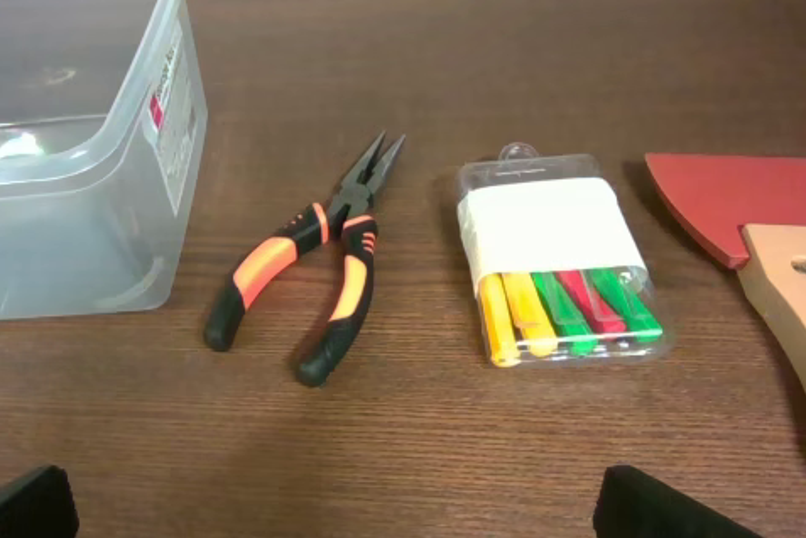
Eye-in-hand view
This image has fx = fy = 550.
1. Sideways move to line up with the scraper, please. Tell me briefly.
Just about 20.9cm to the right.
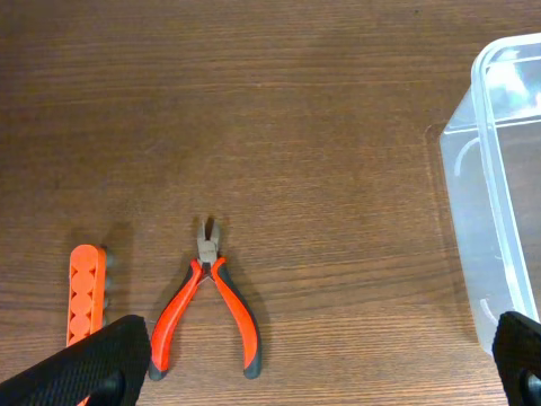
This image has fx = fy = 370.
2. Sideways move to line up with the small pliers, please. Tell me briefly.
Just about 8.2cm to the left.
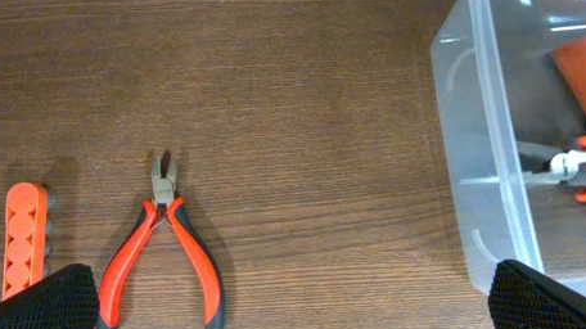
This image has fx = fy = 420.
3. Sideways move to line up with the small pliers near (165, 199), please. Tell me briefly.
Just about 8.1cm to the left.
